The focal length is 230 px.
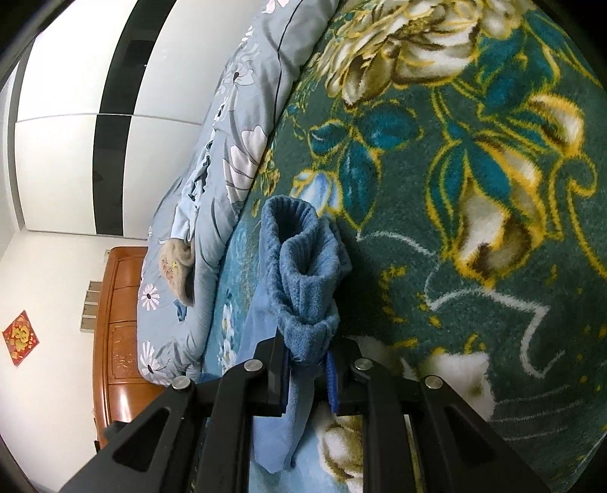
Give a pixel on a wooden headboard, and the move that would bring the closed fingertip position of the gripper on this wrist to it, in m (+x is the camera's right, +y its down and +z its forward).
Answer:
(118, 322), offset (-1.067, 0.318, 0.860)

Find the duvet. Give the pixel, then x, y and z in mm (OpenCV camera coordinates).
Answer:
[235, 163], at (-95, -136, 295)

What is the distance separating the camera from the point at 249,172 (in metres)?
0.298

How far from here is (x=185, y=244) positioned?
468 millimetres

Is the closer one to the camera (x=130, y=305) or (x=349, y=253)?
(x=349, y=253)

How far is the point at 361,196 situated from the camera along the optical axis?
0.450 feet

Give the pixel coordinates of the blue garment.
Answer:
[304, 266]

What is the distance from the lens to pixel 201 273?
0.440m

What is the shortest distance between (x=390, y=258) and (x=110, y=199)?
1.931 m

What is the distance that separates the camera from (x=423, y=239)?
0.100 metres

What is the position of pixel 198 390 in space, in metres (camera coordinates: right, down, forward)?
(-0.037, 0.046, 0.068)

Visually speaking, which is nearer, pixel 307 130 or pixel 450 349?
pixel 450 349

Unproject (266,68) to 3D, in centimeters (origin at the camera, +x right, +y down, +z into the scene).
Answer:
(-4.6, -23.5, 21.0)

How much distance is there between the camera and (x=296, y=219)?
5.31 inches

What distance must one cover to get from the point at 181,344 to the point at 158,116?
1348 millimetres

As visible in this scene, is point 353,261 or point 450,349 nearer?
point 450,349

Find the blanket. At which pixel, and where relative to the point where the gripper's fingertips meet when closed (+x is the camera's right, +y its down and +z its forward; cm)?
(474, 190), offset (7.2, -6.7, -5.3)

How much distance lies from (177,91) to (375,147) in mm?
1519

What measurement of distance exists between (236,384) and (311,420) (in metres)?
0.140

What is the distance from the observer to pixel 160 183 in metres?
1.370

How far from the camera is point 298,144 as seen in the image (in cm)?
21.3
